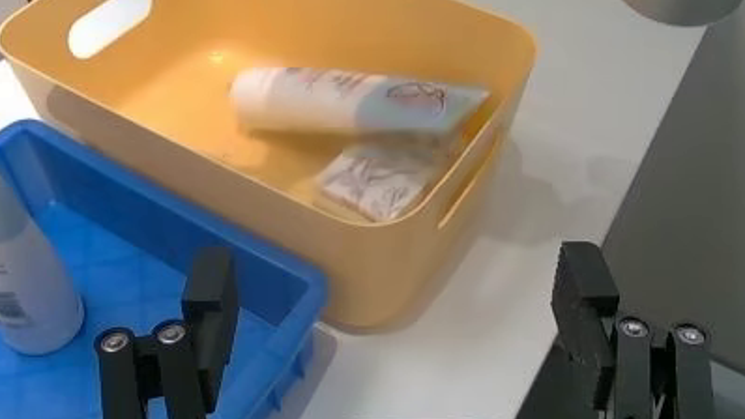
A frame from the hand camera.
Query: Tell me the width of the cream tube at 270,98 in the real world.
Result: 4.3 centimeters
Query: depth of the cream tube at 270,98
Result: 55.9 centimeters
